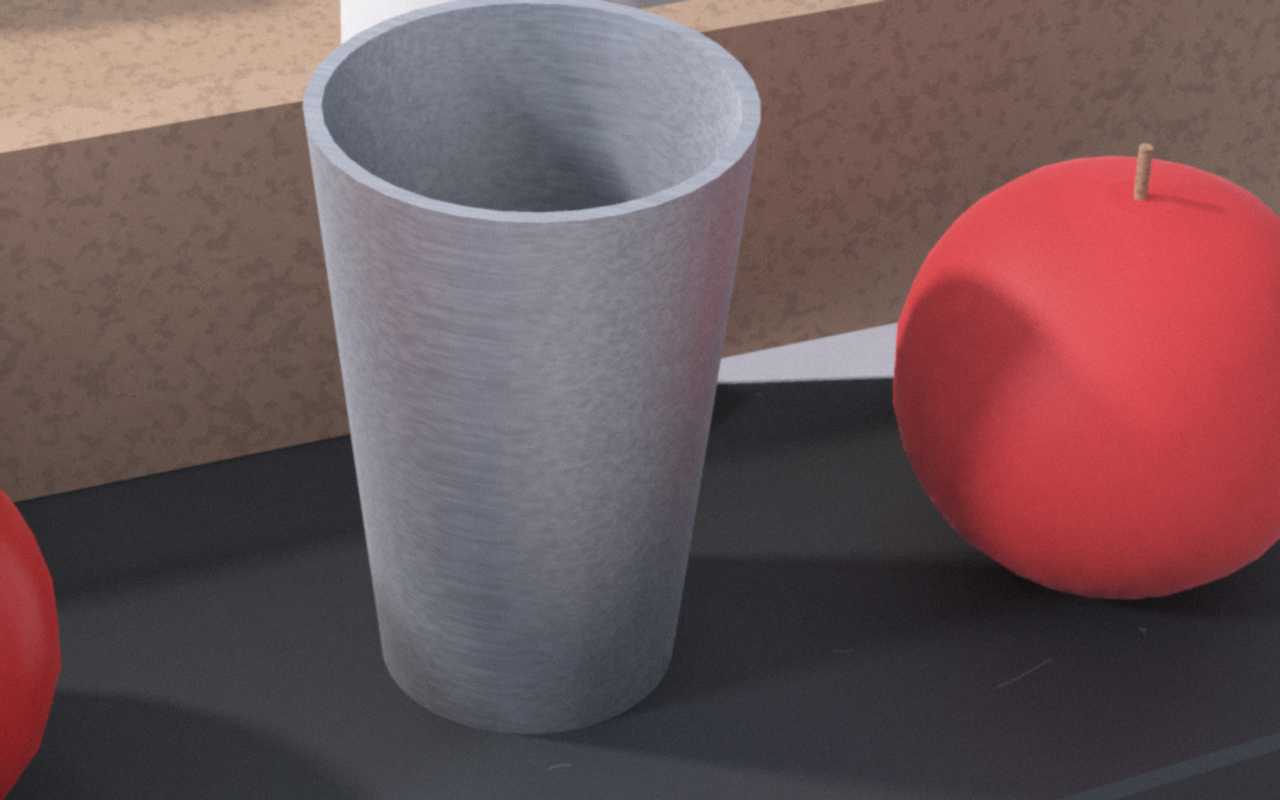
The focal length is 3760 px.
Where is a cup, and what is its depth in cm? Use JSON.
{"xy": [530, 336], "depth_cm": 59.5}
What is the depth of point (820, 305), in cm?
75.2
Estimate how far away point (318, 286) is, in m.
0.703
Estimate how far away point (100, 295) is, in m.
0.686
